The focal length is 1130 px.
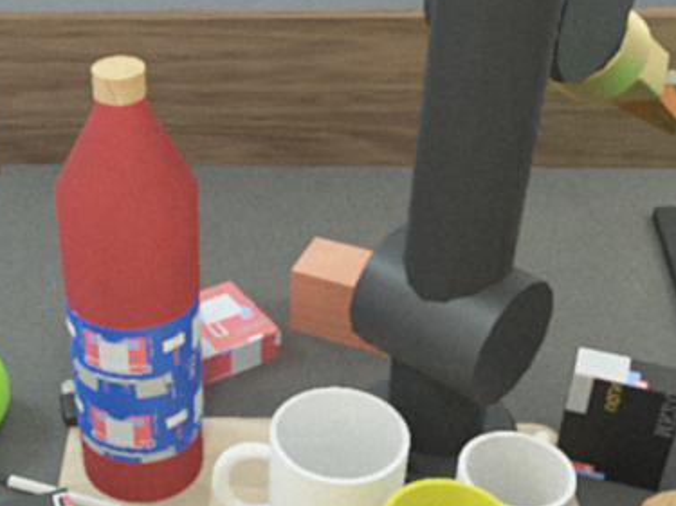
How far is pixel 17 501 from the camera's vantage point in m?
0.733

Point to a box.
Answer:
[621,418]

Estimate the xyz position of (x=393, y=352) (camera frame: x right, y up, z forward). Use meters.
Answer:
(0.035, -0.065, 0.748)

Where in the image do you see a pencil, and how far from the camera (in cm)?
(74, 497), 76.7 cm

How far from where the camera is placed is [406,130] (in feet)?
3.805

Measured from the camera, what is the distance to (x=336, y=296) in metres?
0.917

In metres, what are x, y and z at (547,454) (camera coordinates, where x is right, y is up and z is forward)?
(0.127, -0.124, 0.719)

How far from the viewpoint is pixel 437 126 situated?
2.163ft

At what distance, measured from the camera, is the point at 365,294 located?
2.436ft

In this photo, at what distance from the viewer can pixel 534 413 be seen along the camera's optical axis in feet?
2.905

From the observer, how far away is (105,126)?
639mm

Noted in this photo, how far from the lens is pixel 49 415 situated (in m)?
0.847
